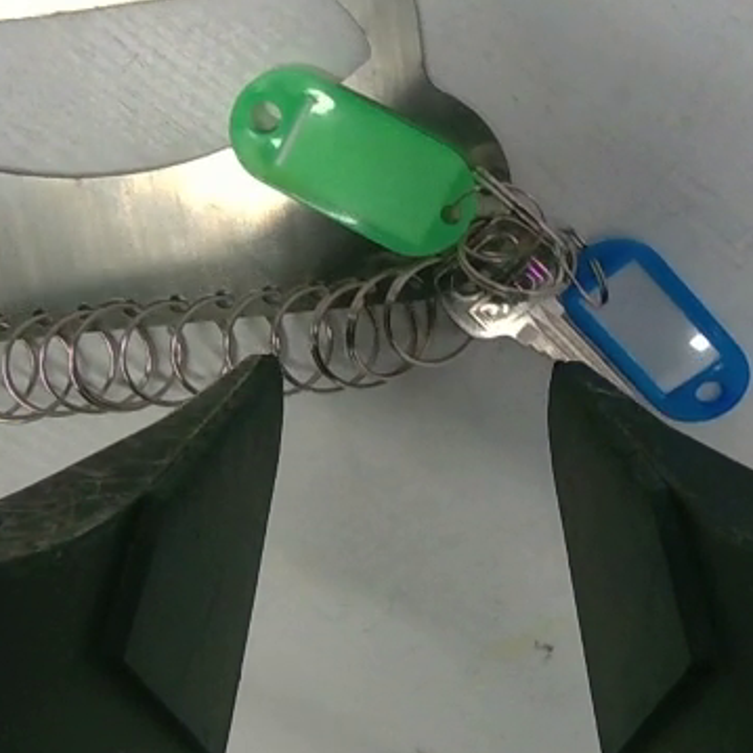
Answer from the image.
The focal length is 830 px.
The green tag at pixel (x=351, y=162) is the goal: which vertical direction on screen gets the small silver key at pixel (x=523, y=328) there?
Up.

Should the blue tag at pixel (x=661, y=326) be slid right or left to be centred horizontally, assuming the camera doesn't move?
Left.

To get to the green tag at pixel (x=351, y=162) in this view, which way must the small silver key at pixel (x=523, y=328) slide, left or right?
Left.

